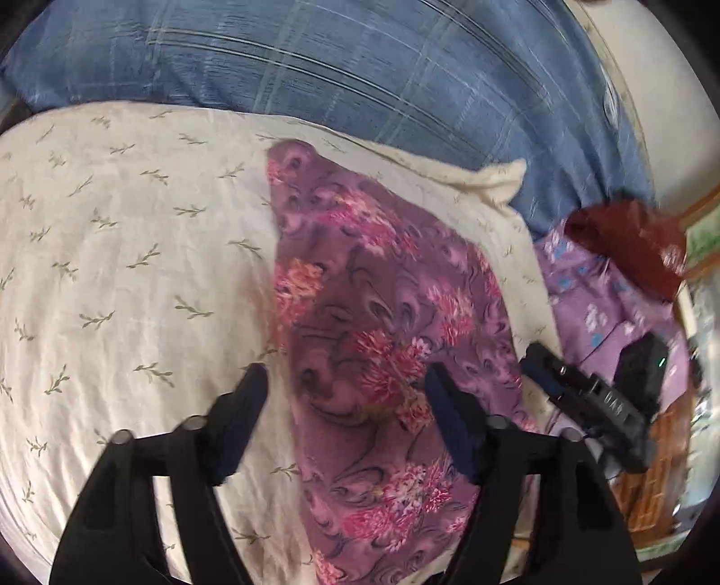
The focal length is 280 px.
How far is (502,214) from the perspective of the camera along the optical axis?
36.5 centimetres

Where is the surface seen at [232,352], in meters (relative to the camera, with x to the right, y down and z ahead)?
(-0.068, 0.032, 0.149)

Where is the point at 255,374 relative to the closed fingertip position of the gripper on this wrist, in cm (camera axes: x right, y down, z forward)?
(-3.6, -0.5, -3.0)

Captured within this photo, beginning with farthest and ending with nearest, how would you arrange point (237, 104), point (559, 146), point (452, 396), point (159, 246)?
point (559, 146)
point (237, 104)
point (159, 246)
point (452, 396)

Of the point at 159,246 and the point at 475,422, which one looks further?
the point at 159,246

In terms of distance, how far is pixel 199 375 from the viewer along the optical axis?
13.5 cm

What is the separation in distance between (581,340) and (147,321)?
1.720ft

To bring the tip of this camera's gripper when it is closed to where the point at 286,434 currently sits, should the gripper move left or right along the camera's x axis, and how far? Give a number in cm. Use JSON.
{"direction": "left", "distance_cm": 3.7}

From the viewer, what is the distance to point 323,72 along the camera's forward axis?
24.4cm

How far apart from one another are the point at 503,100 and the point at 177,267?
1.438 ft

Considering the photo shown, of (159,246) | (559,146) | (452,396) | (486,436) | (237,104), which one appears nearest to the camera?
(486,436)

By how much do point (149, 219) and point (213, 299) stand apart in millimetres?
75

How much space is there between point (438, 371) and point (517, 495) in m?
0.065

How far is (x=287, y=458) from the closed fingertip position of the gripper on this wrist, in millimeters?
72

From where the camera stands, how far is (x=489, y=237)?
0.338m

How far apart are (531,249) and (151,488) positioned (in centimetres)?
48.7

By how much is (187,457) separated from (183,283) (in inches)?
4.71

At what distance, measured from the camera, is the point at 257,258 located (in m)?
0.172

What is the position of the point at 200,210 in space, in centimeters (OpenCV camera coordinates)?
(-10.2, -5.9, 16.4)

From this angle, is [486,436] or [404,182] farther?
[404,182]

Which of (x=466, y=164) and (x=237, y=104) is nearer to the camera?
(x=237, y=104)

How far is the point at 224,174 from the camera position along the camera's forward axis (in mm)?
181

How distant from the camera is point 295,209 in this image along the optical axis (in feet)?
0.621

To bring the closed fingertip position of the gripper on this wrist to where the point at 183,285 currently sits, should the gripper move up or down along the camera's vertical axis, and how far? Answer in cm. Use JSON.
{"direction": "up", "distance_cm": 4.2}

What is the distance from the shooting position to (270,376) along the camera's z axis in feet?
0.508

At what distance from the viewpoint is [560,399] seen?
212 mm

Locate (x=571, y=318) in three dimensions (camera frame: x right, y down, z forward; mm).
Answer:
(361, 35, 344)
